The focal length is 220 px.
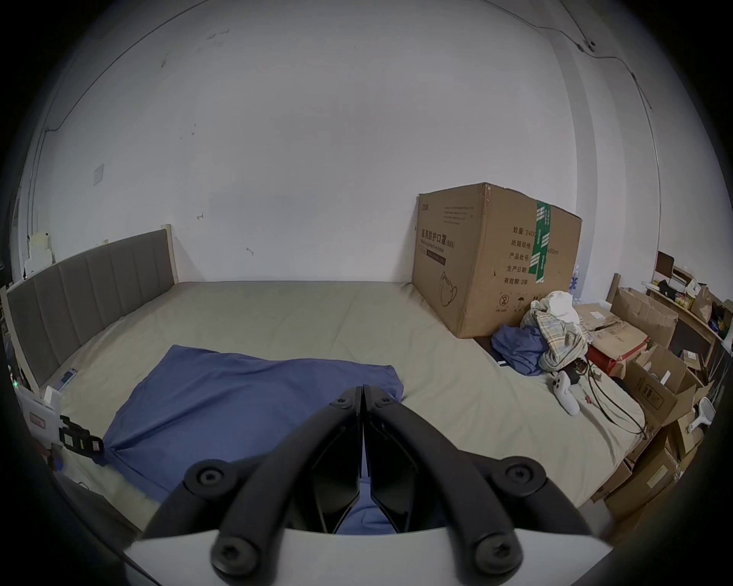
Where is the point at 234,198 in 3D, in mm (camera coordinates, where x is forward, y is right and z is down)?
(982, -732, -524)

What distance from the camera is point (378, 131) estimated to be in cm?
93.0

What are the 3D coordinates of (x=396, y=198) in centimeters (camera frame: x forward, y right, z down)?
(107.8, 15.9, -50.4)

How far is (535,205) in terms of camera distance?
1.720 feet

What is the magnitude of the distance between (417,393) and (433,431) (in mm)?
426

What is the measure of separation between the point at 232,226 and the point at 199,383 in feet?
3.11

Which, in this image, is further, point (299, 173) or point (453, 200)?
point (299, 173)

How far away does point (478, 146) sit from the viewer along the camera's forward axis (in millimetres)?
975

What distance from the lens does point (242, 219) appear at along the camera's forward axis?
1.03 metres

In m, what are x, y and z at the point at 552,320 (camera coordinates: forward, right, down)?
(0.508, 0.578, 0.082)

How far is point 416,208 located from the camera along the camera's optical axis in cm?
110.2

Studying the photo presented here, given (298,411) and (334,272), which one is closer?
(298,411)

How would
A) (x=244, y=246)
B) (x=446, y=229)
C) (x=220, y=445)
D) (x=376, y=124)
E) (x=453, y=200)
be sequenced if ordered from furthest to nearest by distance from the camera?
(x=244, y=246) > (x=376, y=124) > (x=446, y=229) > (x=453, y=200) > (x=220, y=445)

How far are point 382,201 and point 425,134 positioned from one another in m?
0.47

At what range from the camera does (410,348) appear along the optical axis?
1.996ft

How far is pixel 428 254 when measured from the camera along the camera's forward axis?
0.97 m

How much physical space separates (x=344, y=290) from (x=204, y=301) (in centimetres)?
68.2

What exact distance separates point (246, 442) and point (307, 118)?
1323 millimetres

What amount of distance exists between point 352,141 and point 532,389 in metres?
1.26

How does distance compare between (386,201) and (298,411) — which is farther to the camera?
(386,201)

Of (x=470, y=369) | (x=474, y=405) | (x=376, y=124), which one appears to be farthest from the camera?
(x=376, y=124)

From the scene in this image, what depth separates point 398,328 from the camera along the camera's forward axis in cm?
72.2

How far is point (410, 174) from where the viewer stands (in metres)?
1.03
